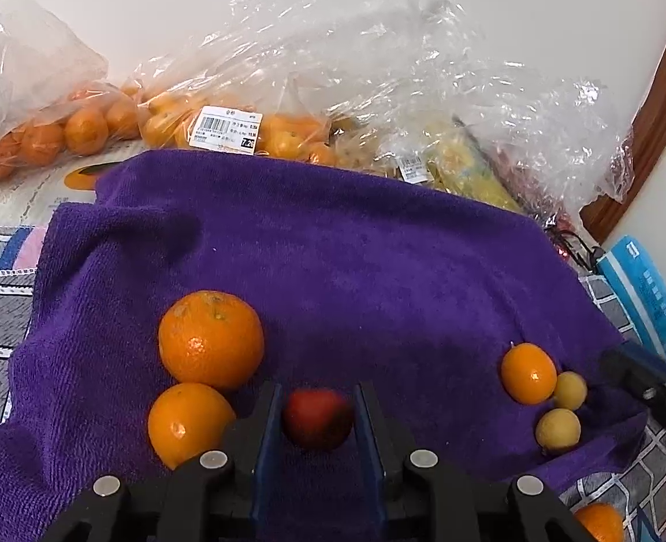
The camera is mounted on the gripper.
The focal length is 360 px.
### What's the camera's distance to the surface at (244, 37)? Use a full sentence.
The surface at (244, 37) lies at roughly 23.6 centimeters from the camera.

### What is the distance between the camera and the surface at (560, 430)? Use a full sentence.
The surface at (560, 430) sits 14.7 centimeters from the camera.

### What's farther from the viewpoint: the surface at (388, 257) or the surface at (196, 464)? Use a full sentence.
Of the surface at (388, 257) and the surface at (196, 464), the one with the larger depth is the surface at (388, 257).

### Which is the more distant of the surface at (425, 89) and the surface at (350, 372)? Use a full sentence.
Comparing the surface at (425, 89) with the surface at (350, 372), the object at greater depth is the surface at (425, 89).

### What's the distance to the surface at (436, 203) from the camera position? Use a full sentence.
The depth of the surface at (436, 203) is 25.8 centimeters.

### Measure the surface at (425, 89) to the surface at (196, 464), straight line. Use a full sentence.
The direct distance between the surface at (425, 89) and the surface at (196, 464) works out to 32.9 centimeters.

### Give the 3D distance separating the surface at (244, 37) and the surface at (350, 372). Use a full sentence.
From the surface at (244, 37) to the surface at (350, 372) it is 26.0 centimeters.

